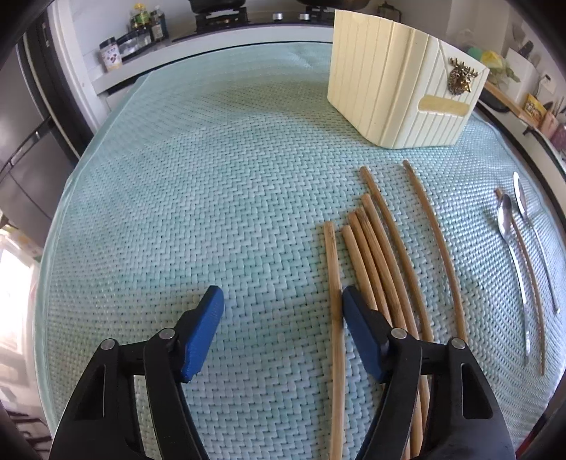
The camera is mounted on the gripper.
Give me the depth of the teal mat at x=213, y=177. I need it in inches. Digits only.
6.7
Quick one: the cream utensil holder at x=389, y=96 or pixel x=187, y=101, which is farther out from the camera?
pixel x=187, y=101
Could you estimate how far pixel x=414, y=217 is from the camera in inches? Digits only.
5.8
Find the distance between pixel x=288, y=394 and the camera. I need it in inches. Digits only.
3.7
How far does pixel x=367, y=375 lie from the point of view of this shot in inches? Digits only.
3.8
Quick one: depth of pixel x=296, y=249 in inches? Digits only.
5.4
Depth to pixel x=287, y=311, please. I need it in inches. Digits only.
4.6
